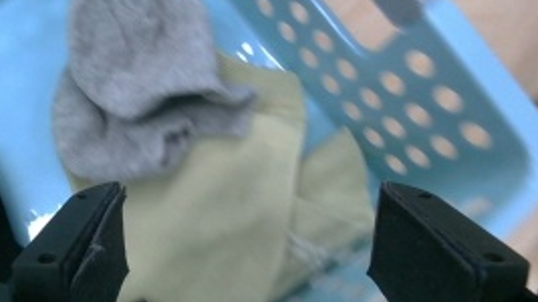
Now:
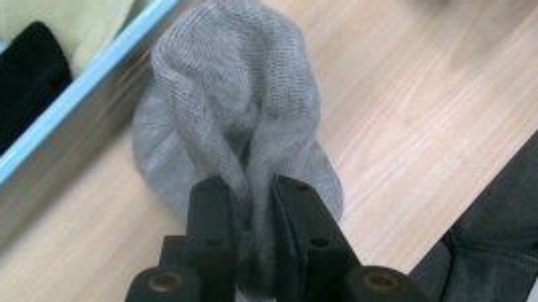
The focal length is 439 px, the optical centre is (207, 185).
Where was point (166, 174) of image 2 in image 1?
out of view
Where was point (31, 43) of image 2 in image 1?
out of view
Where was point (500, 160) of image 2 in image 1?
out of view
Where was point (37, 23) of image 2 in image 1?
out of view
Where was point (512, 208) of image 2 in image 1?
out of view
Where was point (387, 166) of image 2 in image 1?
out of view
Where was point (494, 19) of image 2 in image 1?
out of view
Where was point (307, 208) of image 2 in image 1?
on the gripper
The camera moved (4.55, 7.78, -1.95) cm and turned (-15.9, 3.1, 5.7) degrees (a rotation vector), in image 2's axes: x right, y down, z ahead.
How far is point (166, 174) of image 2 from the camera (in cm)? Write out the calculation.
Same point in image 1: out of view, so can't triangulate
Estimated depth ≈ 21.5 cm
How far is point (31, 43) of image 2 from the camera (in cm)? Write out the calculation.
Same point in image 1: out of view, so can't triangulate
Estimated depth ≈ 20.0 cm
